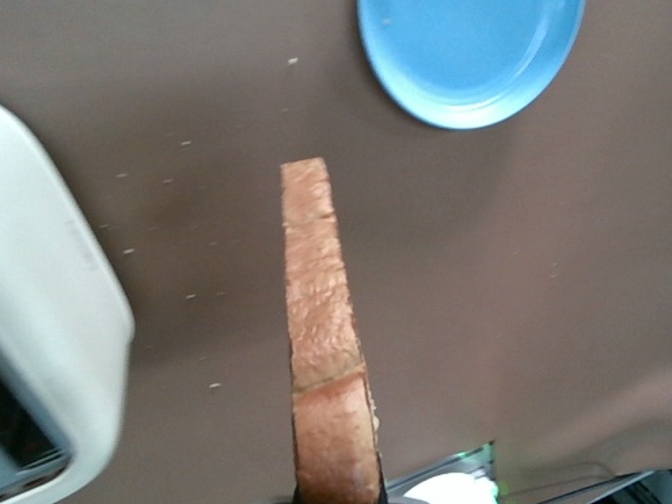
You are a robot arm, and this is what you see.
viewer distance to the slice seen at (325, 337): 12.8 centimetres.
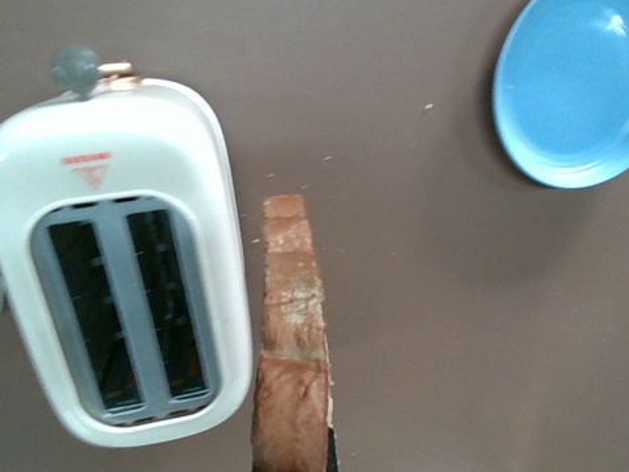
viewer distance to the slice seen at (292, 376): 11.8 centimetres.
